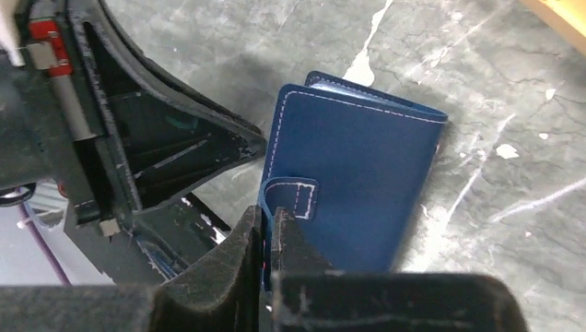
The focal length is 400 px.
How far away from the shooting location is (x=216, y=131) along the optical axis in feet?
0.70

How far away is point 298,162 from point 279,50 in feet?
0.27

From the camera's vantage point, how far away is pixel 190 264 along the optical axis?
29.5 centimetres

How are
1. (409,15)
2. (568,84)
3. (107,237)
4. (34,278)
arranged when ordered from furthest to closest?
1. (34,278)
2. (107,237)
3. (409,15)
4. (568,84)

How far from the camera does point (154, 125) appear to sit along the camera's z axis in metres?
0.19

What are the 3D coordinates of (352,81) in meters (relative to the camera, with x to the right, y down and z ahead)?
(0.031, -0.044, 0.209)

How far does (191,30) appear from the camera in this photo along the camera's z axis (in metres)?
0.27

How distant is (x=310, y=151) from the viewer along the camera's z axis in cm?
18.2

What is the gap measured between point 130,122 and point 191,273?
0.403ft

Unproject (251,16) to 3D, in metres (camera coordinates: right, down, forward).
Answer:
(-0.025, -0.090, 0.239)

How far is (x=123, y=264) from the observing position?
12.98 inches

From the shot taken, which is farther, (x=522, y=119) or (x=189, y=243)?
(x=189, y=243)

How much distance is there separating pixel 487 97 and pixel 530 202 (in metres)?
0.05

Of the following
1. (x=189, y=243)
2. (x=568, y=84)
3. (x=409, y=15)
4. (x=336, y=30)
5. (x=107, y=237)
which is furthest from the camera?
(x=107, y=237)

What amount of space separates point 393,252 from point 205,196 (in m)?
0.14

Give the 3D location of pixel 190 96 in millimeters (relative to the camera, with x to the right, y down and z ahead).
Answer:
(-53, -36, 206)

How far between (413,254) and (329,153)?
73mm

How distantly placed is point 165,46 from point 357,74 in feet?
0.48

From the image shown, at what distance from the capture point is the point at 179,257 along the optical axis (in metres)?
0.30

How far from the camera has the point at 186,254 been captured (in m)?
0.29

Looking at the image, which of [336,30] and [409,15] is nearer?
[409,15]

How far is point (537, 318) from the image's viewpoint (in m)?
0.18

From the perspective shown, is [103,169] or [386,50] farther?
[386,50]
